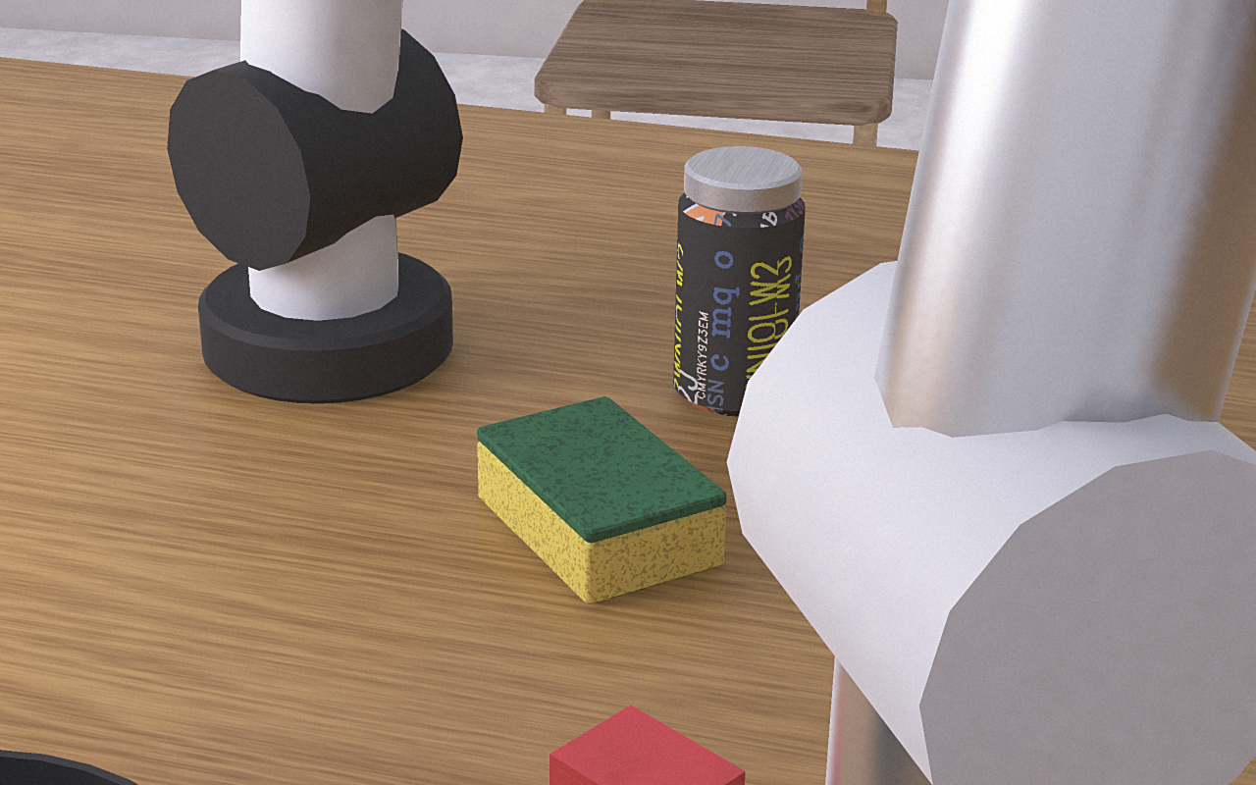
The camera sees the jar seen at [735, 270] at a depth of 930 millimetres.
Of the two, the sponge seen at [601, 498] and point [732, 359], the farther is point [732, 359].
The photo places point [113, 73] at a depth of 1448 millimetres.
